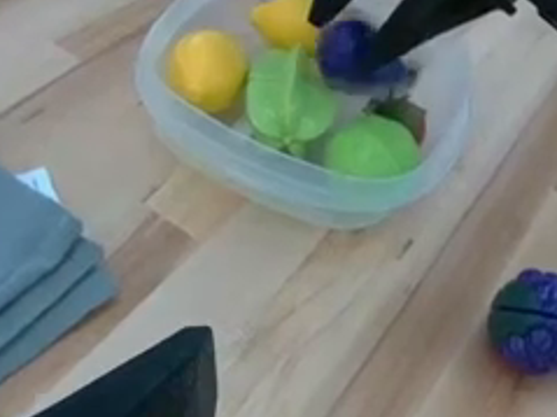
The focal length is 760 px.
Can you tell whether the round green cabbage-like toy @ (371, 150) is broader than 1 in? Yes or no? -> Yes.
How far away does the translucent whitish tupperware @ (336, 201) sit from the point where this was shot? I need it in inches. Just the number. -> 14.2
How far from the camera would you say the round green cabbage-like toy @ (371, 150) is? I need it in inches. Just the number. -> 14.9
